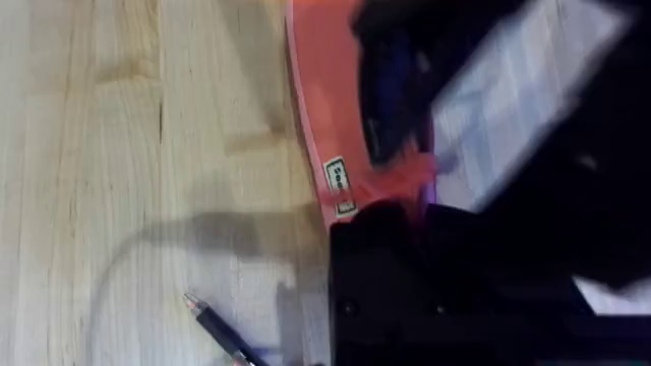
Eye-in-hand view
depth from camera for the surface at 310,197 27.2 cm.
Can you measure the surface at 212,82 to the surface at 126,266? 14.5 cm.
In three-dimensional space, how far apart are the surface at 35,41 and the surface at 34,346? 21.5 cm.
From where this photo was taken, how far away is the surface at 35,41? 27.4 cm.
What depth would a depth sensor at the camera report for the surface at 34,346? 23.7 cm.
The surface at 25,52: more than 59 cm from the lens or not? No.
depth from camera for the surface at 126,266 25.1 cm.
